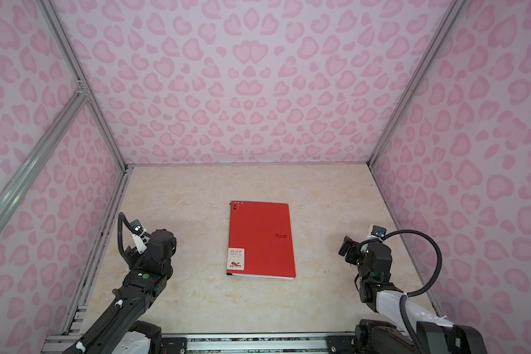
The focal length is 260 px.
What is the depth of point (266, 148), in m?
1.205
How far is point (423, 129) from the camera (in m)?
0.945
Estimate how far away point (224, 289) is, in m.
0.867
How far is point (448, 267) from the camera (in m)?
0.840
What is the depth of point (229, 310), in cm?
82.9
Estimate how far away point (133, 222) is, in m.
0.711
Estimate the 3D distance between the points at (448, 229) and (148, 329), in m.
0.956
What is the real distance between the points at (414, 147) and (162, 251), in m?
0.979
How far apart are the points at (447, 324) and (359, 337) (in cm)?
25.8
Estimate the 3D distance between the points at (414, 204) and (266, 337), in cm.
74.1
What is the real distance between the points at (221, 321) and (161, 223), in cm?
43.3
